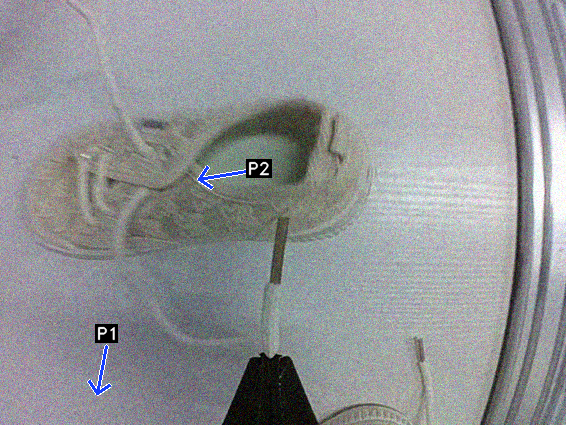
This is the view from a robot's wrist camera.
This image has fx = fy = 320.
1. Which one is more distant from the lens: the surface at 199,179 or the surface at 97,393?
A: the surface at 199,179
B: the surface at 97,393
B
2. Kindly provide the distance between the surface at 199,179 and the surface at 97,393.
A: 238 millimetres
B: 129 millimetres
A
